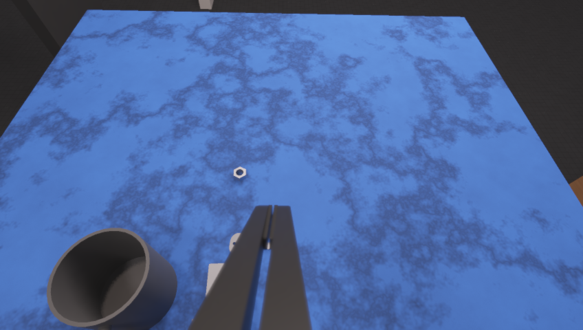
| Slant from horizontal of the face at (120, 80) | 0 deg |
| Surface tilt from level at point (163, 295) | 90 deg |
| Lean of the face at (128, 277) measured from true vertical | 90 deg |
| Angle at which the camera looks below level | 56 deg |
